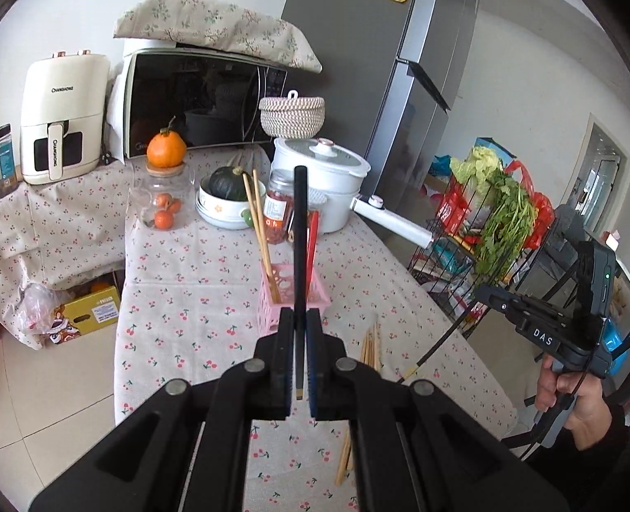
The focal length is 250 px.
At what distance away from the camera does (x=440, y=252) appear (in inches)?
25.19

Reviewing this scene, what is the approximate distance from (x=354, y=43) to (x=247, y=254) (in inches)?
29.57

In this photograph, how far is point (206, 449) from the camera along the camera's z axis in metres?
0.043

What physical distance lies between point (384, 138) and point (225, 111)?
1.540 ft

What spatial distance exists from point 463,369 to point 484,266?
223 millimetres

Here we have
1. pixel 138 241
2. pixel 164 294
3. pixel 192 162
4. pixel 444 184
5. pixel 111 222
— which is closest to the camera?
pixel 164 294

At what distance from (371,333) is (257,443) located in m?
0.258

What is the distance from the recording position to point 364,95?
2.195 ft

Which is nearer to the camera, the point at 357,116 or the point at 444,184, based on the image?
the point at 357,116

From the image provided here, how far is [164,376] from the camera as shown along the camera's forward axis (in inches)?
9.77

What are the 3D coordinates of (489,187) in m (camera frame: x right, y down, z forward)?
(0.412, -0.158, 0.474)

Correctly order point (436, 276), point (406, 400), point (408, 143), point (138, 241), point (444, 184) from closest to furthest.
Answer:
1. point (406, 400)
2. point (138, 241)
3. point (436, 276)
4. point (408, 143)
5. point (444, 184)

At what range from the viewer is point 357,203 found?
0.573 meters

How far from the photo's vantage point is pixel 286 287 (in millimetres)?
355

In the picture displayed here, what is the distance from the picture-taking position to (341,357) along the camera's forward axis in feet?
0.285

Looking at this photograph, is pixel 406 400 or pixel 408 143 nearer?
pixel 406 400

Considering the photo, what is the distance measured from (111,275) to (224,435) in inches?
28.00

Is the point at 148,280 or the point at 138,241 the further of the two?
the point at 138,241

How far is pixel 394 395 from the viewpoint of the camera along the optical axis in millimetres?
70

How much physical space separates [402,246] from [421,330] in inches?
35.97

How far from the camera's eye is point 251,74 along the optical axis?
526mm

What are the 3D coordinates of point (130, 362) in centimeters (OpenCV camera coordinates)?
(-23.5, 13.9, 24.0)

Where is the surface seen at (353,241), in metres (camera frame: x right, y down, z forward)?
(0.096, -0.038, 0.630)
